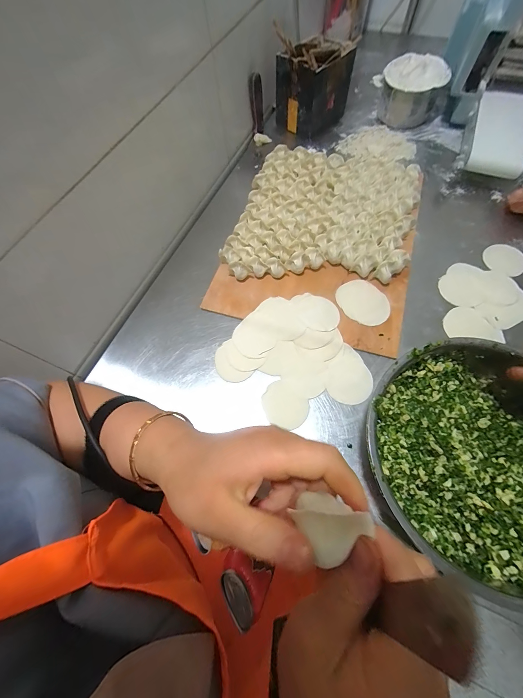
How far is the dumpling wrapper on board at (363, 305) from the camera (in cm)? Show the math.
Edge pixels: (335, 301), (389, 301)
Real size ≈ 9.7 cm
Size in pixels = 389 - 335 = 54 px
Focal length ≈ 270 px
Distance from the camera = focal length · real size / size in pixels = 270 · 9.7 / 54 = 48.5 cm
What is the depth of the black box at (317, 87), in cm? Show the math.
Edge pixels: (315, 37), (314, 137)
Real size ≈ 24.6 cm
Size in pixels = √((315 - 314)² + (137 - 37)²) = 100 px
Distance from the camera = focal length · real size / size in pixels = 270 · 24.6 / 100 = 66.4 cm
